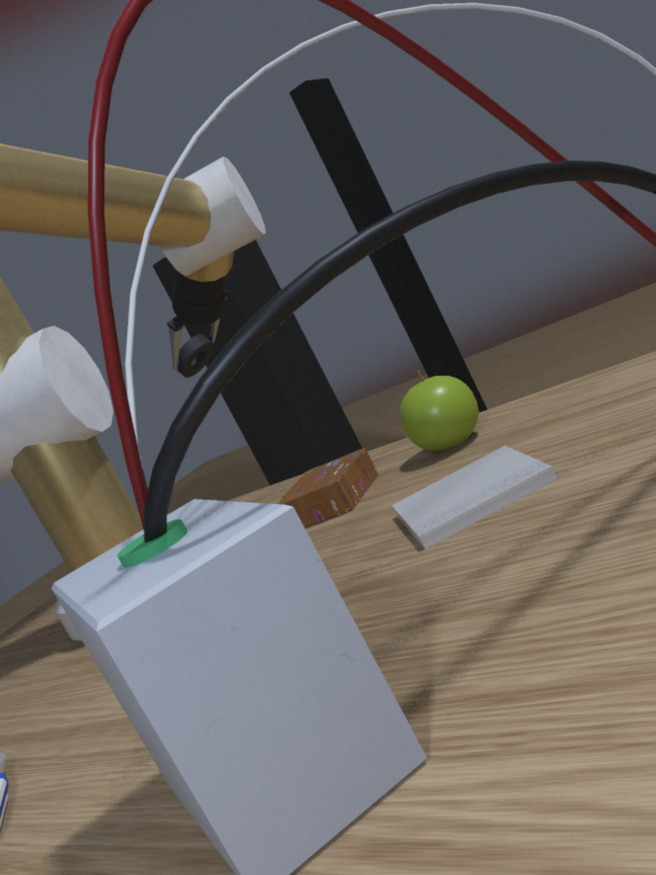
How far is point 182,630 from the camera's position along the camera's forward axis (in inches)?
10.95

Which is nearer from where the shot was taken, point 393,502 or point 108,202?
point 393,502

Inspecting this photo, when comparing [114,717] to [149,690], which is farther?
[114,717]

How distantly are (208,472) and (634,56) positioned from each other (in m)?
5.862

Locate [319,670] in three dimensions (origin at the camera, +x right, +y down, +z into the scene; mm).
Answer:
(-3, 82, 298)

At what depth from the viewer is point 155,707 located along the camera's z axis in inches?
10.76

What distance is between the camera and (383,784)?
0.306m

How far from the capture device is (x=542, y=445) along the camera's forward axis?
2.000 ft

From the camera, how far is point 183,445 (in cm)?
30.3

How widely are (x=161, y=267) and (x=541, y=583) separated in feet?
10.354

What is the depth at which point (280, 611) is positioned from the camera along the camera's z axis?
0.960 feet

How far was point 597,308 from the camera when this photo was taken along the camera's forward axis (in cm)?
482.9

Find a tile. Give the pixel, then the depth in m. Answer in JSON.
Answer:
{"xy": [471, 494], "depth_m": 0.552}

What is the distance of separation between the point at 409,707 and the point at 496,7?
0.382m

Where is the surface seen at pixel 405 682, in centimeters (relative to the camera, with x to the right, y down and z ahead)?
(3.5, 11.0, 38.0)

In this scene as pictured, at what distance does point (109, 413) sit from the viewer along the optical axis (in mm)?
744

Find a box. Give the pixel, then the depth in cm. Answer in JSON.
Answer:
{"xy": [331, 488], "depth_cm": 69.3}

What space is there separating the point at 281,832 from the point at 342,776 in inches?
1.10

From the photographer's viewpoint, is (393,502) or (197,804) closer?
(197,804)
